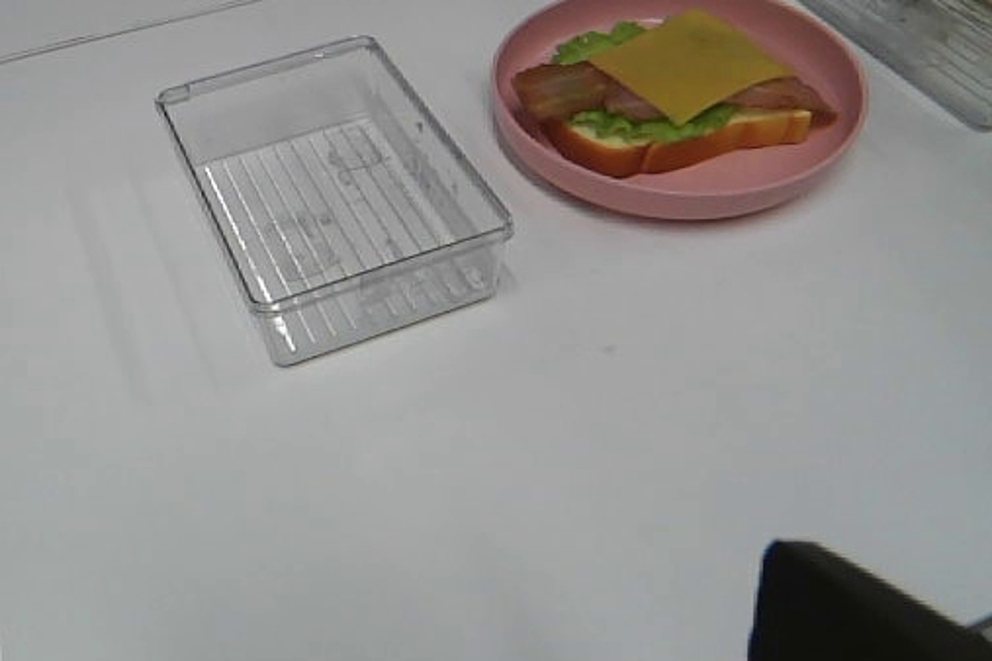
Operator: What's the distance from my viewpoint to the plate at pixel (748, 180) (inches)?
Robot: 21.2 inches
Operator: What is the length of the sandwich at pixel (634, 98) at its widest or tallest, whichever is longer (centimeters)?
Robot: 14.6 centimeters
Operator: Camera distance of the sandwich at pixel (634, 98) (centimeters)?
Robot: 54.4 centimeters
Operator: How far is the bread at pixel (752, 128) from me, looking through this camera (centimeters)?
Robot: 54.2 centimeters
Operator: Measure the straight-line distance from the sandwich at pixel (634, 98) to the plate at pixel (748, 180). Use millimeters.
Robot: 77 millimeters
